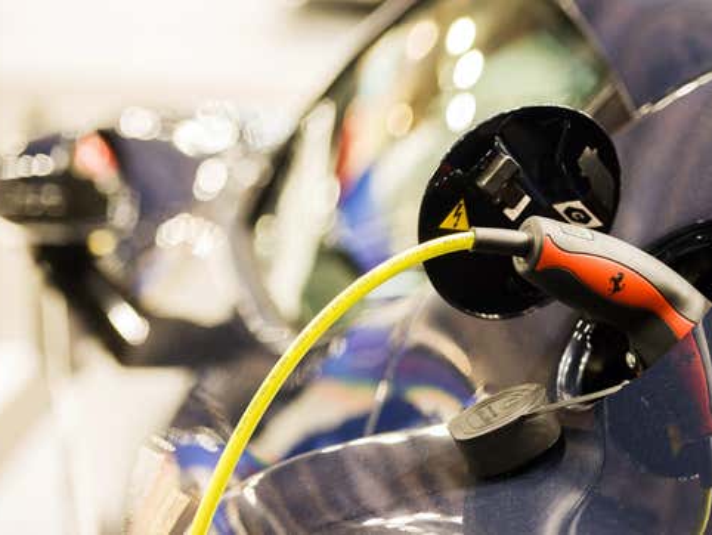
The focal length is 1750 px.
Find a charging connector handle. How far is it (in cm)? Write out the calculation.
Location: (612, 284)
Opposite edges: (520, 229), (693, 327)
Size in the image = √((693 − 520)² + (327 − 229)²) = 199 px
True size ≈ 16.0 cm
Distance from the camera = focal length × true size / size in the image = 1750 × 16.0 / 199 = 140.7 cm
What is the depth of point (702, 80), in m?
1.569
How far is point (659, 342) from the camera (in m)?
1.439
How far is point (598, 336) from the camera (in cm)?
156.7
